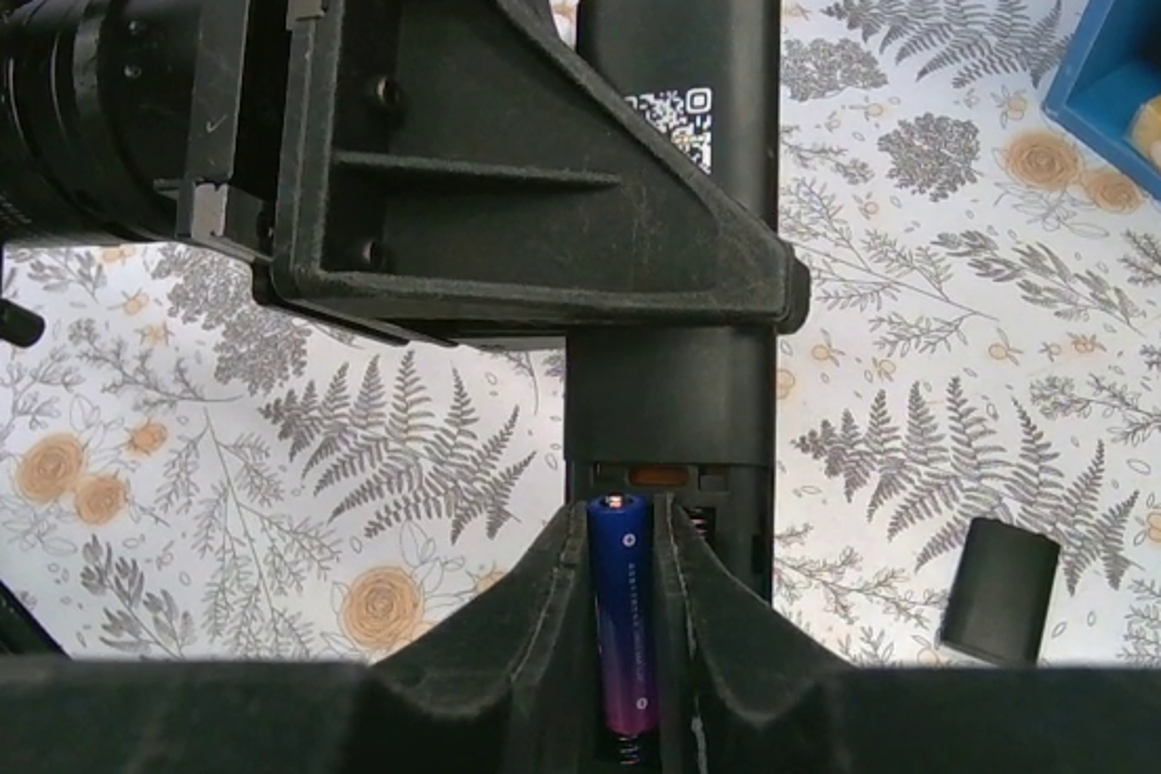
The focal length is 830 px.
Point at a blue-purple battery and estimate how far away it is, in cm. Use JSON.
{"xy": [623, 629], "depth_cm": 13.5}
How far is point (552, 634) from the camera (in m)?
0.088
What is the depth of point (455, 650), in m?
0.083
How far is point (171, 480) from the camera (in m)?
0.437
